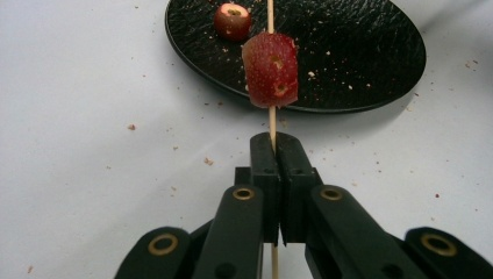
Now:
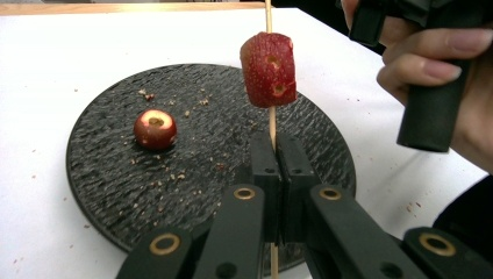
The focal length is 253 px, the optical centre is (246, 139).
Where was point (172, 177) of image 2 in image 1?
hidden
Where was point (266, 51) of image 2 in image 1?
moved
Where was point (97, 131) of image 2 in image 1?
[184, 29]
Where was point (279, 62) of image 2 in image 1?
moved
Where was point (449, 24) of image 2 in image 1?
out of view
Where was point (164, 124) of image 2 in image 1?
[242, 14]
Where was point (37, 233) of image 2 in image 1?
[171, 112]
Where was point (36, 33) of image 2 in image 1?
out of view
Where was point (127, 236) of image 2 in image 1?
hidden
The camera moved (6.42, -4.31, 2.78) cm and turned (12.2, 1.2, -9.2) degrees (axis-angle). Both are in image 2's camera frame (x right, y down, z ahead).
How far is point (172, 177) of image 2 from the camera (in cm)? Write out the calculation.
In image 1: hidden, so can't triangulate
Depth by eye: about 17.2 cm
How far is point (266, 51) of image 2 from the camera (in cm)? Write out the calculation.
In image 1: it moved, so can't triangulate
Depth by eye: about 7.9 cm
